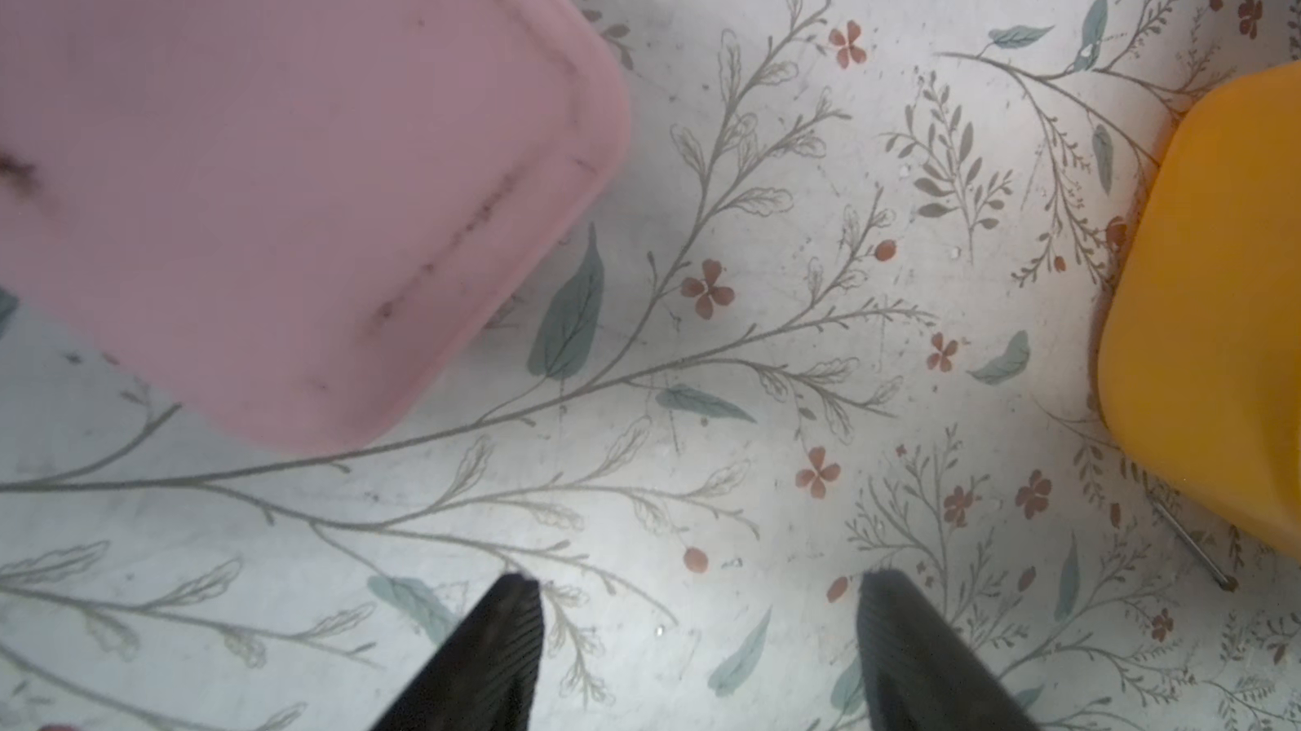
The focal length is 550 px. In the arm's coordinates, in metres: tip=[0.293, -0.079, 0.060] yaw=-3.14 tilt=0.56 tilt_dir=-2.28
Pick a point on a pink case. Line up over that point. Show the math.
Pink case: at (272, 108)
Going straight down, the gripper lands at: (622, 492)
Error right in the picture ~ -0.062 m
Error up in the picture ~ 0.077 m
Picture right, in the arm's axes = (cos(yaw), sin(yaw)) = (cos(-3.14), sin(-3.14)) = (-1.000, -0.002)
Picture up, in the arm's axes = (-sin(yaw), cos(yaw)) = (0.002, -1.000)
Move = error right * picture right + error up * picture up = -0.062 * (-1.000, -0.002) + 0.077 * (0.002, -1.000) = (0.062, -0.077) m
Target = tip + move = (0.293, -0.079) + (0.062, -0.077) = (0.355, -0.156) m
Distance to move = sqrt(0.062**2 + (-0.077)**2) = 0.099 m
Already lined up (within 0.02 m)? 0.099 >= 0.02, so no
